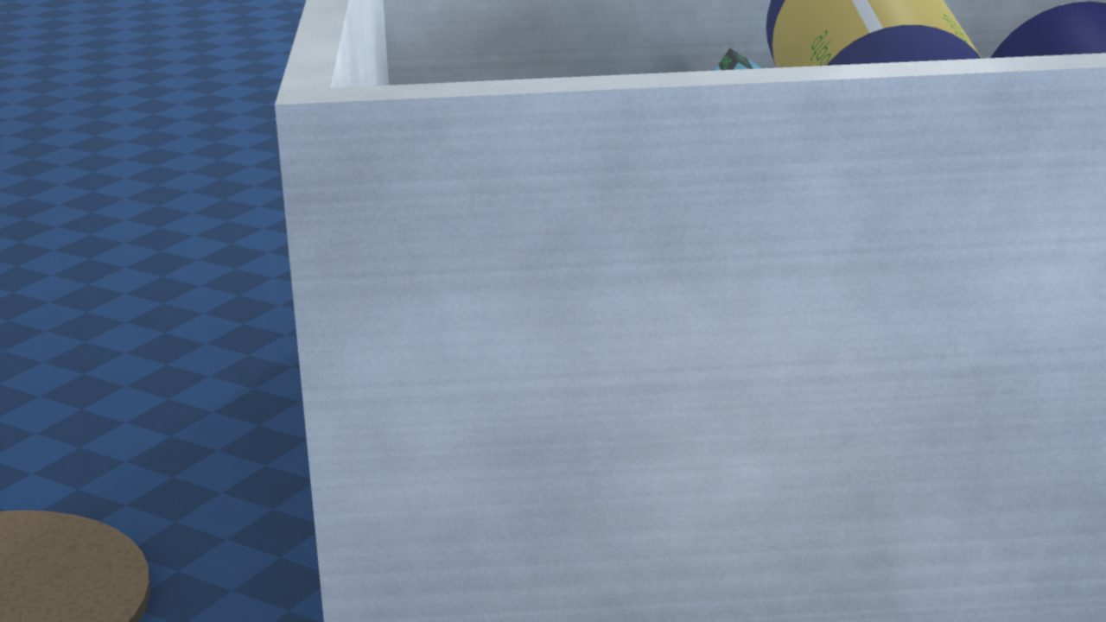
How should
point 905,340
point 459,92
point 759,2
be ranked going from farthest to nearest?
point 759,2 → point 905,340 → point 459,92

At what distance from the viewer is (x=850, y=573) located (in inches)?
17.42

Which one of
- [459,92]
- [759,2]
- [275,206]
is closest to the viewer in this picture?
[459,92]

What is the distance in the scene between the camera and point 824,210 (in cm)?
40.4

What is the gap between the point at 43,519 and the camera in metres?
0.560

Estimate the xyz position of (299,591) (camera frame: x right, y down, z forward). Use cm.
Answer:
(-7.4, 8.2, 52.4)

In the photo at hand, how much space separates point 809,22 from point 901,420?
16.8 cm

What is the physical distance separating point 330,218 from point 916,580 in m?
0.171

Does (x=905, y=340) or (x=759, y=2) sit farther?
(x=759, y=2)

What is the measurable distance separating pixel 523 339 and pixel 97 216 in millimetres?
466

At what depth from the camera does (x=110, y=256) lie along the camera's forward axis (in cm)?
78.1

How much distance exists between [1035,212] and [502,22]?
1.021ft

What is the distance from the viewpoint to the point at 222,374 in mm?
665

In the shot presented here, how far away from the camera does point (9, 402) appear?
0.648 m

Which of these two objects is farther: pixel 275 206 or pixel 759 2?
pixel 275 206

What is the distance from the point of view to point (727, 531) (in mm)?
436

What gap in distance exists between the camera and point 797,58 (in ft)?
1.795

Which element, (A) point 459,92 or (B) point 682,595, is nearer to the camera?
(A) point 459,92

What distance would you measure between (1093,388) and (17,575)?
31.1 cm

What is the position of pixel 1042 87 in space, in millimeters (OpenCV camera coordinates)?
(108, -49, 396)

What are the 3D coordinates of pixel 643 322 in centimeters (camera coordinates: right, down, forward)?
(2.1, 0.3, 41.3)

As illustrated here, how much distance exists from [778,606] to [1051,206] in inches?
4.69

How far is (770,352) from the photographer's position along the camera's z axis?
1.369 feet
